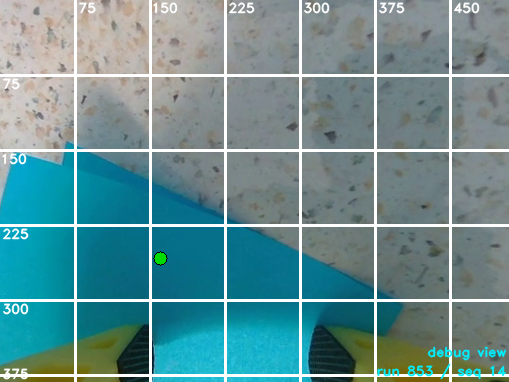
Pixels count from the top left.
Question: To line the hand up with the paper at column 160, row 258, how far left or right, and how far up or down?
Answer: left 1.9 centimeters, up 1.7 centimeters

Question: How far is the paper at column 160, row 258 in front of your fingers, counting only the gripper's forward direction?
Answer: approximately 1.2 centimeters

